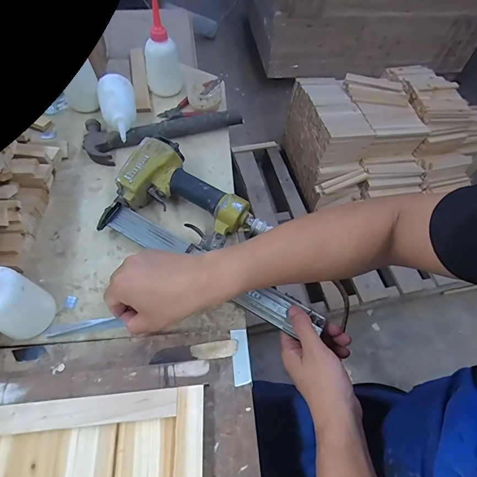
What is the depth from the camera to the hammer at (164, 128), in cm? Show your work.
Edge pixels: (86, 134), (242, 122)
True size parallel to the image plane ≈ 27.9 cm
Size in the image = √((242 - 86)² + (134 - 122)²) = 156 px
Focal length ≈ 320 px
Distance = focal length · true size / size in the image = 320 · 27.9 / 156 = 57.2 cm
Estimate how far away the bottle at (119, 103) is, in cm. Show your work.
Edge pixels: (111, 73), (125, 142)
True size parallel to the image plane ≈ 11.9 cm
Size in the image = √((125 - 111)² + (142 - 73)²) = 70 px
Distance = focal length · true size / size in the image = 320 · 11.9 / 70 = 54.4 cm
